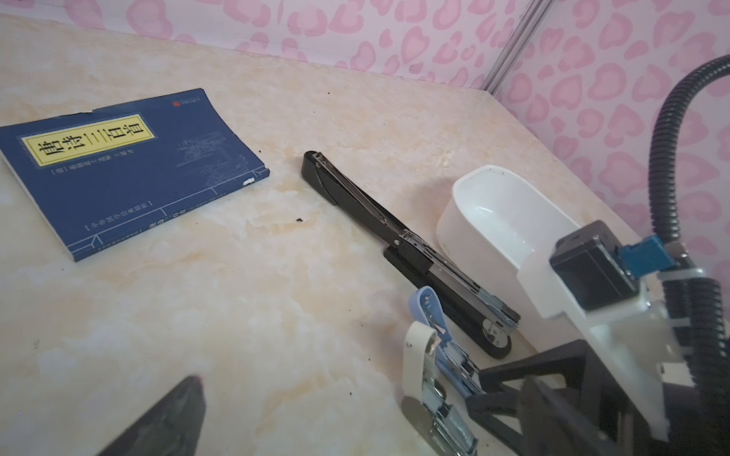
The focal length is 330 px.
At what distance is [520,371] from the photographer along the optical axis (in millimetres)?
238

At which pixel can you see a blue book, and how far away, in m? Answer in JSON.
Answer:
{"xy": [130, 170], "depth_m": 0.289}

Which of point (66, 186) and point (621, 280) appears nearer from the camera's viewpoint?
point (621, 280)

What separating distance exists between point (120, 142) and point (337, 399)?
0.289 metres

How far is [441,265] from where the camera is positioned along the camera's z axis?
13.35 inches

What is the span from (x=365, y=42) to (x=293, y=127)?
1.046ft

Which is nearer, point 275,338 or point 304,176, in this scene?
point 275,338

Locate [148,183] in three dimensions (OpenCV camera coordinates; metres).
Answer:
(-0.194, -0.038, 0.289)

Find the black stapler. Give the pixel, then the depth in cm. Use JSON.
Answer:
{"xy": [408, 245], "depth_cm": 34.4}

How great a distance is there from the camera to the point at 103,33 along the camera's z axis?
417 millimetres

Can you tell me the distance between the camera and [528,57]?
2.683ft

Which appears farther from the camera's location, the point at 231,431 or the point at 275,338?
the point at 275,338

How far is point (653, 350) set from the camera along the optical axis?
15.9 cm

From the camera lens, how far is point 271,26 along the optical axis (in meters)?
0.546

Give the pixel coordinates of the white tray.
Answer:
(474, 219)

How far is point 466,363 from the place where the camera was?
299mm

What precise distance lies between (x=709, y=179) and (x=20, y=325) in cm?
93.1

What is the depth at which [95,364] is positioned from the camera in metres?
0.209

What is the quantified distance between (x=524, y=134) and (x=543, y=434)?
0.791 metres

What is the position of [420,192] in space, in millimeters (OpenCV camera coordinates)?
(77, -47, 457)
